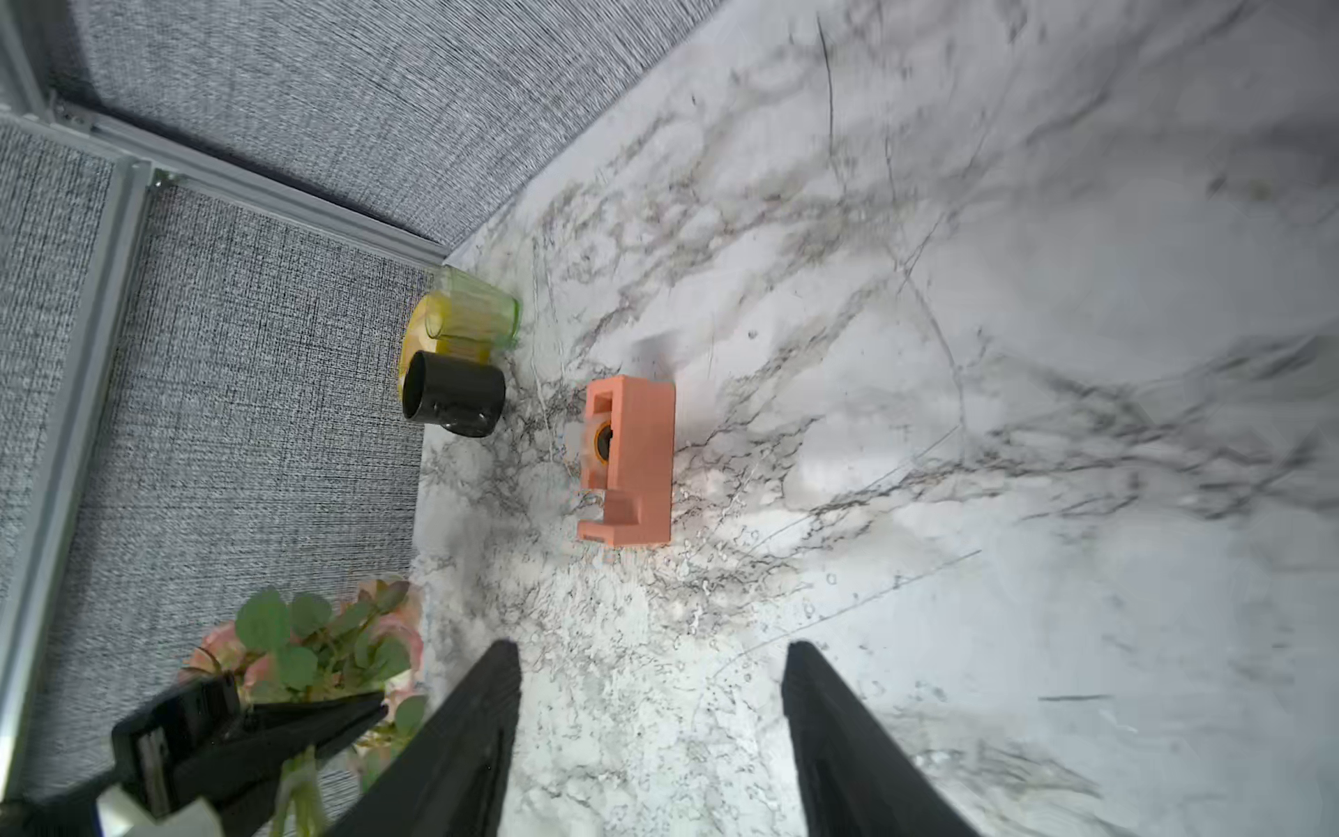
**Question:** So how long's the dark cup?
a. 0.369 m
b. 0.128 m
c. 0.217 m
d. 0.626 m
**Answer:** b

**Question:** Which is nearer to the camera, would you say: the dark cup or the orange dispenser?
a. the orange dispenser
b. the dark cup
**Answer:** a

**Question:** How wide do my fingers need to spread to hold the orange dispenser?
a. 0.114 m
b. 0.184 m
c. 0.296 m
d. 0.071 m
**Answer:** d

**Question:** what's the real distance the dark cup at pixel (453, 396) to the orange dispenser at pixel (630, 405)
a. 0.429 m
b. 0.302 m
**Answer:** b

